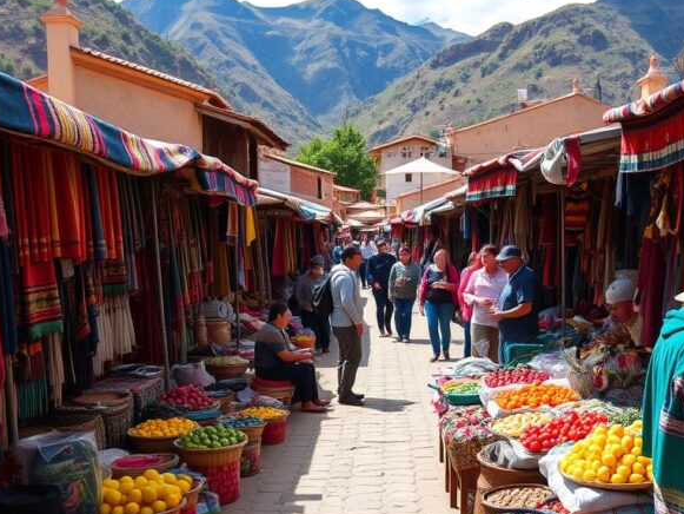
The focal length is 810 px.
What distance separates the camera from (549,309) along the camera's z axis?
1050 centimetres

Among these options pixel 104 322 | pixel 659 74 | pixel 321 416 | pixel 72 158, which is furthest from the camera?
pixel 659 74

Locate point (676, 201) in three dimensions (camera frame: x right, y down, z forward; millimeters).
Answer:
(2559, -434, 5994)

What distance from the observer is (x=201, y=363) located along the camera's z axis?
9709 millimetres

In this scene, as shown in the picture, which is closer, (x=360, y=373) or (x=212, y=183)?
(x=212, y=183)

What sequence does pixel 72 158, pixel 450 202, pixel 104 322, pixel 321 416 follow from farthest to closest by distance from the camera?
pixel 450 202 > pixel 321 416 > pixel 104 322 > pixel 72 158

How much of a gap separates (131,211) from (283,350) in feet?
9.05

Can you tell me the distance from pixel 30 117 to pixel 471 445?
11.7 ft

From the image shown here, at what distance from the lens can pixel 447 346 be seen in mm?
13374

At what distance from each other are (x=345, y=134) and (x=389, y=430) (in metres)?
61.3

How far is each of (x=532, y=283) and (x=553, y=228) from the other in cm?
205

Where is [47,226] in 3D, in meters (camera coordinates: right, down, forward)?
(-1.92, -0.19, 5.65)

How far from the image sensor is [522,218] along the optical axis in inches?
428

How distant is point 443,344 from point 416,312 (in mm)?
9636

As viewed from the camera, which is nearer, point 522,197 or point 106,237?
point 106,237

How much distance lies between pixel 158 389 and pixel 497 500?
4264 millimetres

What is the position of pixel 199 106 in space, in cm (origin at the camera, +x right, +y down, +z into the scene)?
(-329, -351, 1978)

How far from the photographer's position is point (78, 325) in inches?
263

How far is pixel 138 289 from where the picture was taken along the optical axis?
846cm

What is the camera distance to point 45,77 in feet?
76.8

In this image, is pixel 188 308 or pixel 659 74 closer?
pixel 188 308

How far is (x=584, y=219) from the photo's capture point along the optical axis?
954cm

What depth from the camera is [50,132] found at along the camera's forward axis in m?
4.61
